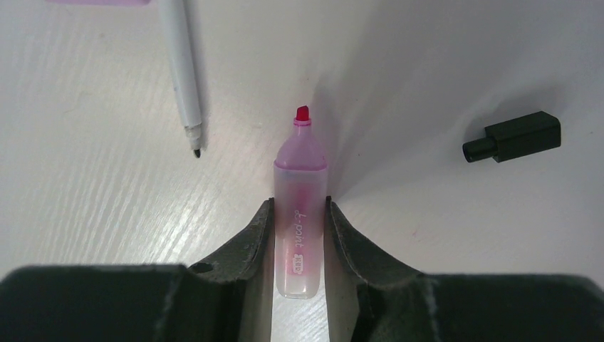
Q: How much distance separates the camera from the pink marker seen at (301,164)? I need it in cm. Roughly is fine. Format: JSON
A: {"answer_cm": 13}
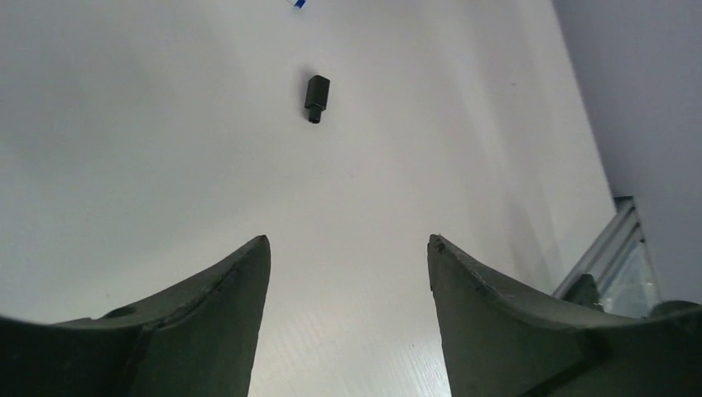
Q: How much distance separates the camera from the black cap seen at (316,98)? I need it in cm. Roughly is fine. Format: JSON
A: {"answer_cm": 25}
